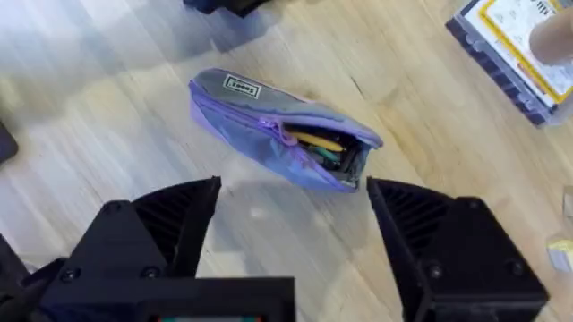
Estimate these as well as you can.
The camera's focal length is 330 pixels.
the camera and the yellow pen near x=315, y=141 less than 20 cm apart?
No

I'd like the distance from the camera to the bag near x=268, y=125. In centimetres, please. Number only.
32

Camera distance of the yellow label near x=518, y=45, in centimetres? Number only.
41

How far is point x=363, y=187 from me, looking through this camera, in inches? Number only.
17

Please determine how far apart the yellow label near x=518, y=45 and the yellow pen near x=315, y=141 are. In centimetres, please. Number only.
29

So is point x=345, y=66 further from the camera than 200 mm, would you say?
Yes

